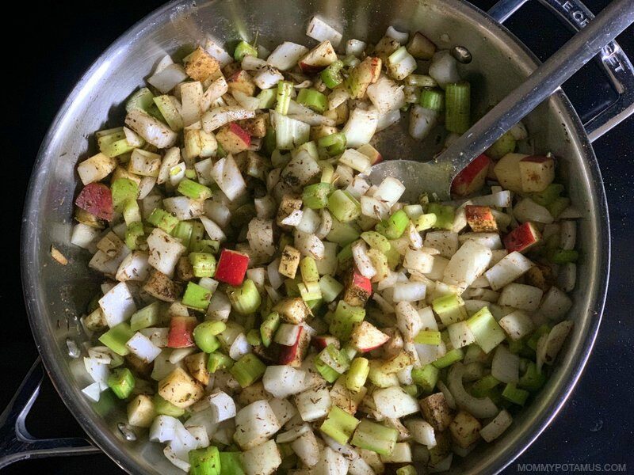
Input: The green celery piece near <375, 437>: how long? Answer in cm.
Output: 2.0 centimetres
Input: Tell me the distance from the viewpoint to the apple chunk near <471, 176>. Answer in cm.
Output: 49.9 centimetres
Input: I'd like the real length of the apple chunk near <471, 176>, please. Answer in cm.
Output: 2.5 centimetres
